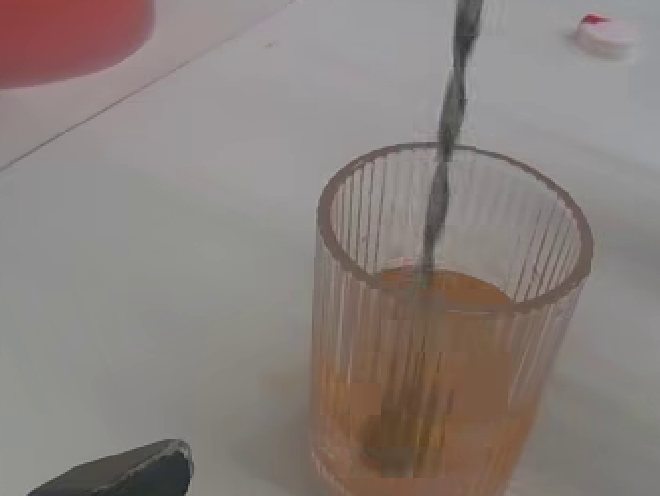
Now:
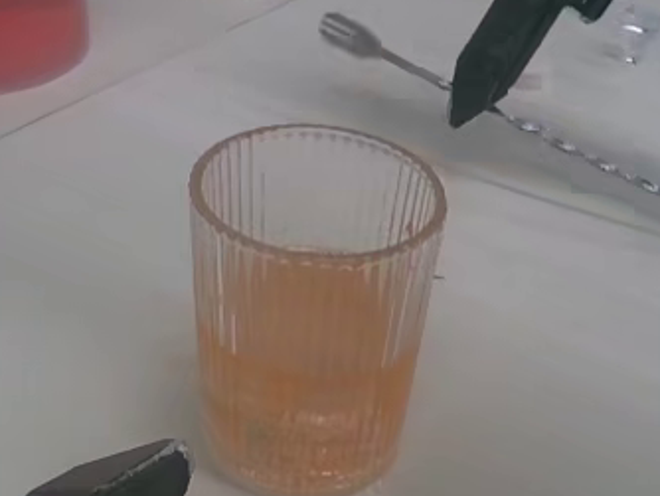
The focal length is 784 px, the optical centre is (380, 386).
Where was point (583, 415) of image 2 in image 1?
out of view
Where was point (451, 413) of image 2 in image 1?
[558, 433]
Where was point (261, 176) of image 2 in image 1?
[377, 197]
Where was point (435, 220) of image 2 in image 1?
[575, 255]
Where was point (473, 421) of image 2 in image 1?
[581, 442]
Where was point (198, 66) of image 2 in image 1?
[268, 41]
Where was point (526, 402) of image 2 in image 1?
[635, 419]
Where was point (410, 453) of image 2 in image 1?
[518, 477]
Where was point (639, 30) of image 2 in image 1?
out of view
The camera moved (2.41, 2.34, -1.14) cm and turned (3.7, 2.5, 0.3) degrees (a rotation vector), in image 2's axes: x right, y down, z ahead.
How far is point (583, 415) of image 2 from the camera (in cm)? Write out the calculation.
In image 1: out of view, so can't triangulate
Depth by eye ≈ 28.8 cm
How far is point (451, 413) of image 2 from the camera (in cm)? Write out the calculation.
In image 1: (558, 433)
Lens distortion: small
Without the rotation = (558, 433) rotated by (-3.7, -2.5, -0.3) degrees = (524, 483)
Disparity in x = 524 − 451 = 73 px
Pixels from centre = 524 − 380 = 144 px
Depth = (focal length × move right − pixels from centre × move ahead) / disparity = (784 × 2.41 − 144 × (-1.14)) / 73 = (1889.44 − (-164.16)) / 73 = 2053.6 / 73 = 28.1 cm
